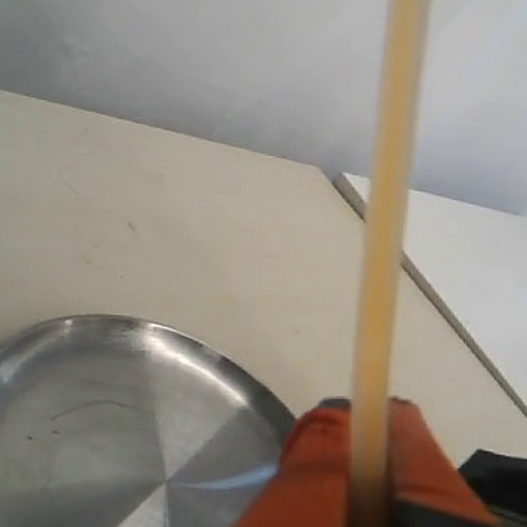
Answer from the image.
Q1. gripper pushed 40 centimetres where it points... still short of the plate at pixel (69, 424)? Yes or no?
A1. no

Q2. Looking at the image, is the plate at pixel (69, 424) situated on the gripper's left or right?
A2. left

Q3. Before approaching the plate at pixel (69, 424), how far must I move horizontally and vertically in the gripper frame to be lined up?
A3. left 17.7 centimetres, down 17.6 centimetres

